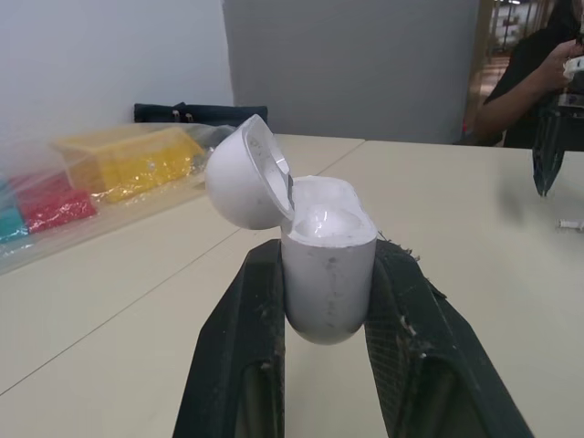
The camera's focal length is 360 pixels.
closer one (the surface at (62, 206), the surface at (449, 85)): the surface at (62, 206)
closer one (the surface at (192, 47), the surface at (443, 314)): the surface at (443, 314)
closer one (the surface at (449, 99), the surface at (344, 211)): the surface at (344, 211)
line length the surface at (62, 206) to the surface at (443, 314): 45.2 cm
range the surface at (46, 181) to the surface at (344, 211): 47.3 cm
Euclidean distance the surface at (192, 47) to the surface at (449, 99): 61.7 cm
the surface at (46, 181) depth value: 42.7 cm
